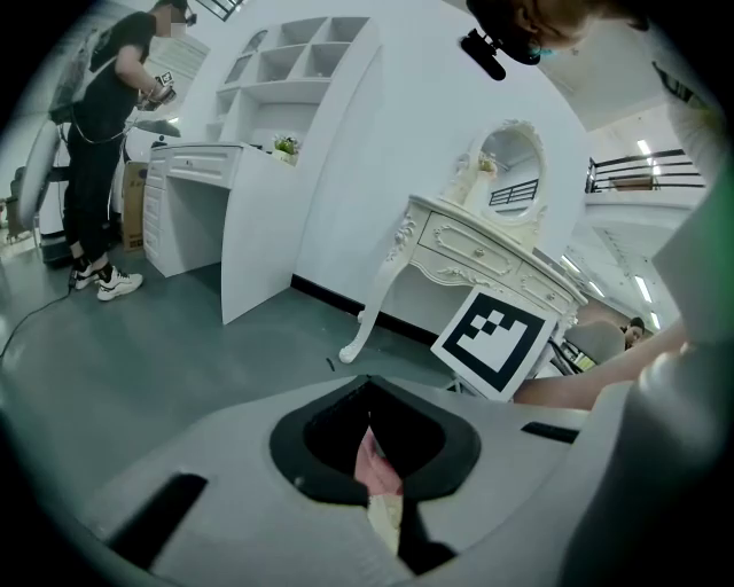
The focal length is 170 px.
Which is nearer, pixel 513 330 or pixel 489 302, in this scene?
pixel 513 330

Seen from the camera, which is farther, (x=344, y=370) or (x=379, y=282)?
(x=344, y=370)

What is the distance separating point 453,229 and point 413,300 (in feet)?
2.121

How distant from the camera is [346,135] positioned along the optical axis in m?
0.829

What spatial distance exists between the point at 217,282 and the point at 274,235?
535 millimetres

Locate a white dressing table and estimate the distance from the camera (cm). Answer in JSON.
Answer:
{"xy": [492, 248], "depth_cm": 51.8}

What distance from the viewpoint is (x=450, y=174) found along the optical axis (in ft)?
2.689

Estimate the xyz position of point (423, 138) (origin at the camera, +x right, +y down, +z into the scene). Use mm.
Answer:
(323, -867, 773)

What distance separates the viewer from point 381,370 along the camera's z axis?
81.7 cm

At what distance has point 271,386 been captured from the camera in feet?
1.772

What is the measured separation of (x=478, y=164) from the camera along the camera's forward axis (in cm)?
69.6

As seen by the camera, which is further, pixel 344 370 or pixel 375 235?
pixel 375 235

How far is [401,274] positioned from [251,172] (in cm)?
91.7

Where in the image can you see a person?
[103,138]

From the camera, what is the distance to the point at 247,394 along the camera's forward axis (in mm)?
472

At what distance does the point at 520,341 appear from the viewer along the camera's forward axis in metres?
0.076

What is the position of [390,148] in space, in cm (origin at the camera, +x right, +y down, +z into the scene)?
(13.4, -81.2, 82.6)

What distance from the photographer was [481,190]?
0.722m

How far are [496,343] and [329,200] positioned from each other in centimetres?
111.1
